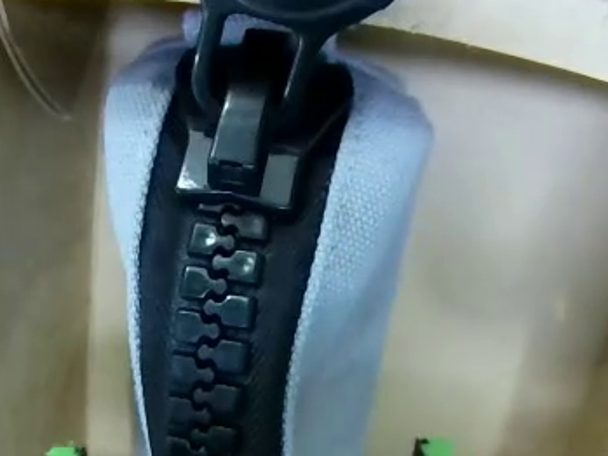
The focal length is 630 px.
[request] Under 40 cm from the camera, point 82,103?
[reply] Yep.
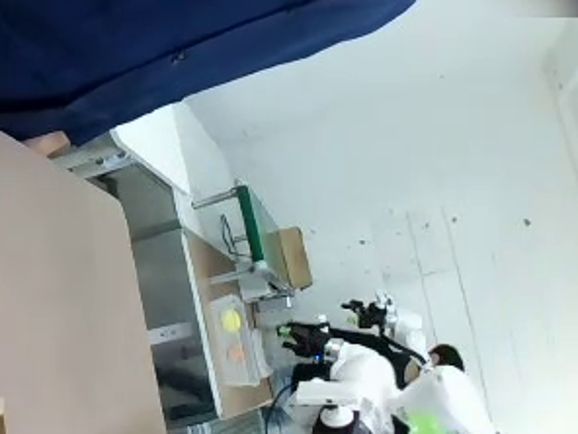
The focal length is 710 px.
[request] Under 800 cm from the camera, point 354,204?
[reply] Yep.
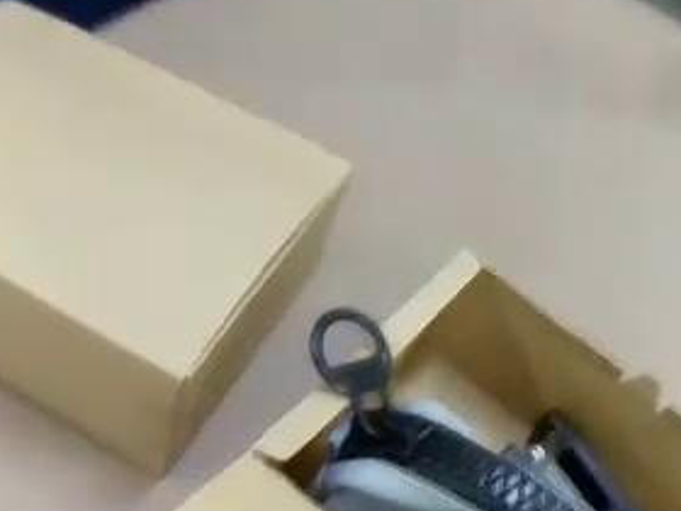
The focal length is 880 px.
[request] Under 130 cm from the camera, point 631,183?
[reply] Yep.
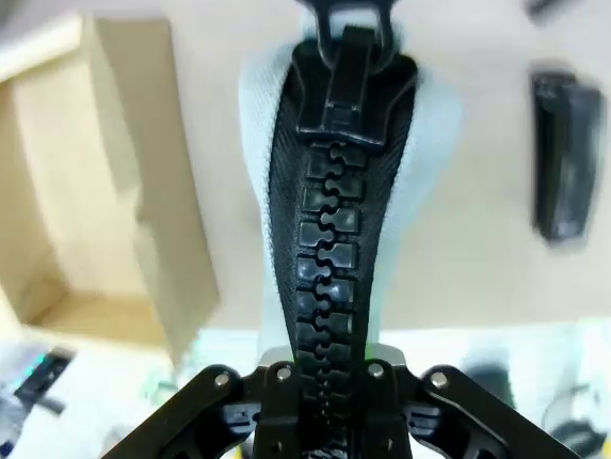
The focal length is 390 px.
[request] Under 10 cm from the camera, point 584,226?
[reply] Nope.
